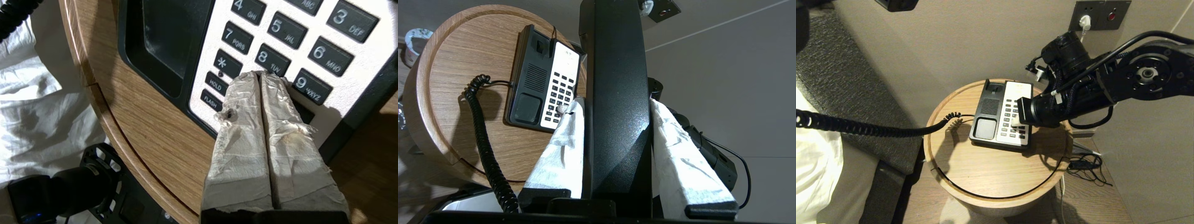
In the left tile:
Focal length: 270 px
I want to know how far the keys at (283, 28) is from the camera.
0.11m

